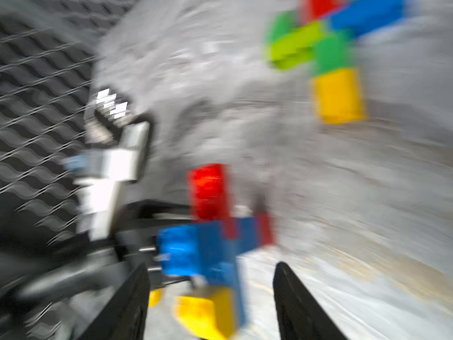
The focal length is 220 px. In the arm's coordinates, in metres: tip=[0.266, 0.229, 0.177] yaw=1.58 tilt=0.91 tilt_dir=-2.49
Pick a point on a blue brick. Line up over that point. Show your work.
Blue brick: pixel (247, 224)
Spot straight below the gripper: (317, 236)
Offset right in the picture ≈ -0.054 m
Offset up in the picture ≈ 0.010 m
Picture right, in the arm's axes = (cos(yaw), sin(yaw)) = (cos(1.58), sin(1.58)) = (-0.009, 1.000)
Picture up, in the arm's axes = (-sin(yaw), cos(yaw)) = (-1.000, -0.009)
Move = offset right × picture right + offset up × picture up = -0.054 × (-0.009, 1.000) + 0.010 × (-1.000, -0.009) = (-0.010, -0.054) m
New position = tip + move = (0.266, 0.229) + (-0.010, -0.054) = (0.256, 0.175) m
Length of the move = √((-0.010)² + (-0.054)²) = 0.055 m
Already lined up (within 0.02 m)? 0.055 ≥ 0.02, so no
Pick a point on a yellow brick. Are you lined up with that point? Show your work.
Yellow brick: pixel (203, 310)
Spot straight below the gripper: (317, 236)
Offset right in the picture ≈ -0.052 m
Offset up in the picture ≈ -0.041 m
Picture right, in the arm's axes = (cos(yaw), sin(yaw)) = (cos(1.58), sin(1.58)) = (-0.009, 1.000)
Picture up, in the arm's axes = (-sin(yaw), cos(yaw)) = (-1.000, -0.009)
Move = offset right × picture right + offset up × picture up = -0.052 × (-0.009, 1.000) + (-0.041) × (-1.000, -0.009) = (0.041, -0.052) m
New position = tip + move = (0.266, 0.229) + (0.041, -0.052) = (0.307, 0.177) m
Length of the move = √(0.041² + (-0.052)²) = 0.066 m
Lined up (within 0.02 m)? 0.066 ≥ 0.02, so no
